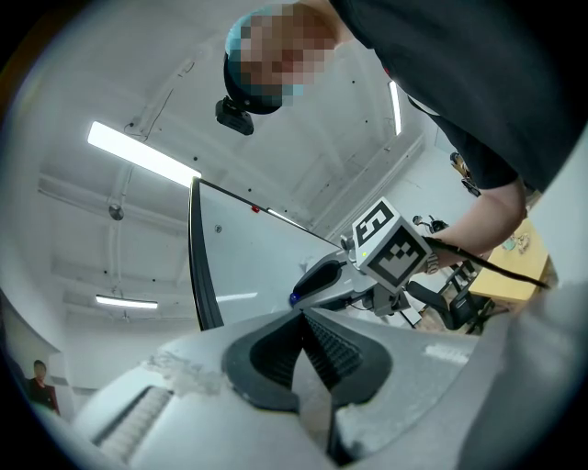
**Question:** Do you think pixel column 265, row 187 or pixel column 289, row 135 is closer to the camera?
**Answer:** Pixel column 289, row 135

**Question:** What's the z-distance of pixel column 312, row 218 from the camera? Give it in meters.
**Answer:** 4.30m

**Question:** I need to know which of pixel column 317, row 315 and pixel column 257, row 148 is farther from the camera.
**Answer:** Pixel column 257, row 148

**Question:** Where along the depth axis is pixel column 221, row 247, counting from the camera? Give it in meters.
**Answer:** 0.20m

